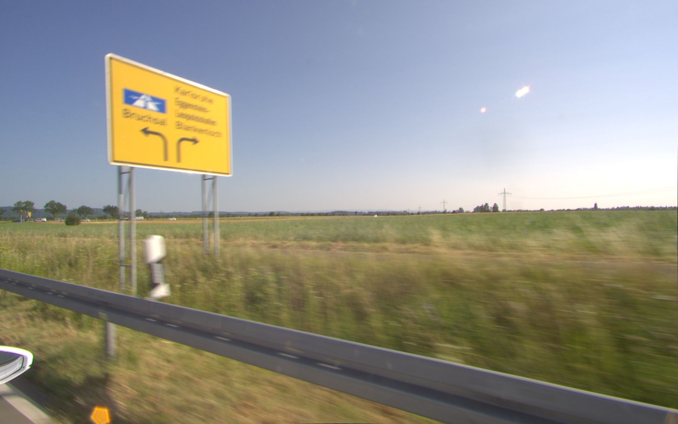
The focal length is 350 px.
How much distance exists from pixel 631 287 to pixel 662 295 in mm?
258

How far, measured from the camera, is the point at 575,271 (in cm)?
439

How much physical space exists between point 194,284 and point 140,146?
8.39 feet

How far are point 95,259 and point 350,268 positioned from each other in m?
7.55

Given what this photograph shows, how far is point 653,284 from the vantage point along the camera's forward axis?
388cm

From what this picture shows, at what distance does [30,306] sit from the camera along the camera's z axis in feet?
20.0

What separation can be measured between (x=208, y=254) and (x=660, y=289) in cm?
763

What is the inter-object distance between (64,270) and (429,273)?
915 cm

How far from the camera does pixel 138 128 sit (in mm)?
6076

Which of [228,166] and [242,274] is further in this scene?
[228,166]

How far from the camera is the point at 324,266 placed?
6.03 m

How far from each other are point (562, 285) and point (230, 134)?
6767mm

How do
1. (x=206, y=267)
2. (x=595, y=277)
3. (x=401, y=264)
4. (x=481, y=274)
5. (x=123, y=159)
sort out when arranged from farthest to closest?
(x=206, y=267) → (x=123, y=159) → (x=401, y=264) → (x=481, y=274) → (x=595, y=277)

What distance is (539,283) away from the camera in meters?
4.38

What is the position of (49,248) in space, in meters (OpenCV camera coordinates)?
(-9.80, 0.97, 11.74)

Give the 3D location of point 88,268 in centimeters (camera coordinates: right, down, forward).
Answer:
(-601, 114, 831)

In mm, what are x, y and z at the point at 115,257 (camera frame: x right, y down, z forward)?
(-5931, 981, 9171)

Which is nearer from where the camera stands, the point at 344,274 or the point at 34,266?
the point at 344,274

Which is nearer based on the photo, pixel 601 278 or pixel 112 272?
pixel 601 278

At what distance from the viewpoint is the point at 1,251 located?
11.4 m

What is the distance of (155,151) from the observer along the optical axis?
634 centimetres

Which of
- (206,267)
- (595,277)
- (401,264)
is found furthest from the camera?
(206,267)

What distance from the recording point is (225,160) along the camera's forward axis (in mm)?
7660
